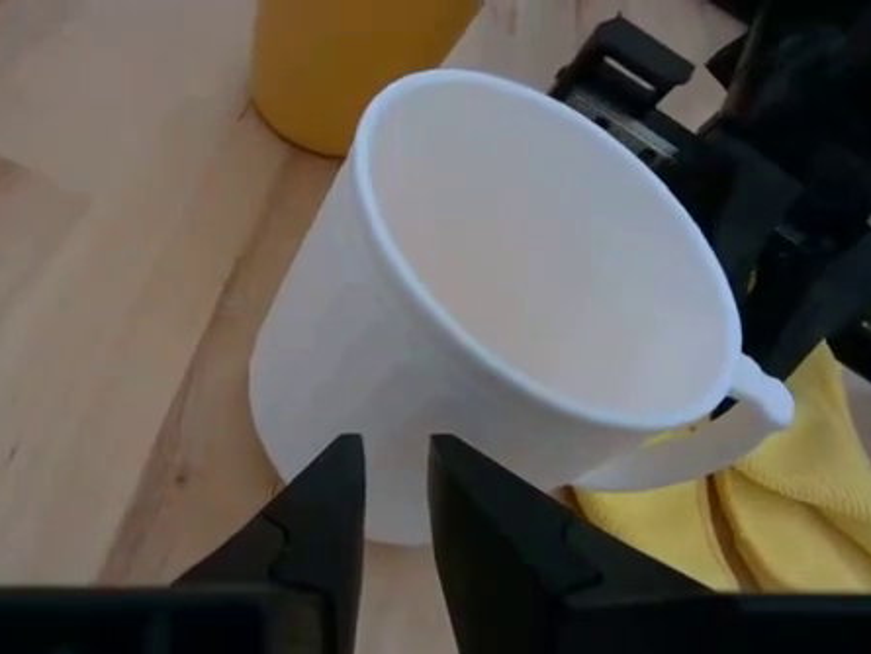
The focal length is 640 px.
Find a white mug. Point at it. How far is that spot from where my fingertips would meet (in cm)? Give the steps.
Where the fingertips would meet: at (404, 469), depth ≈ 11.0 cm
White mug: at (504, 314), depth ≈ 17.4 cm
Forward = object depth - fingertip depth = 17.4 - 11.0 = 6.4 cm
Right of the fingertips ≈ 3.3 cm
Down from the fingertips ≈ -3.1 cm
Straight-line distance = sqrt(forward^2 + right^2 + down^2) = sqrt(6.4^2 + 3.3^2 + (-3.1)^2) = 7.8 cm
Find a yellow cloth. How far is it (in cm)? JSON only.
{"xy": [795, 525], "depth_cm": 22.3}
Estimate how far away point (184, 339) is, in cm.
18.4
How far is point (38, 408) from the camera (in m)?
0.157
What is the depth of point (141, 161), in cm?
21.2
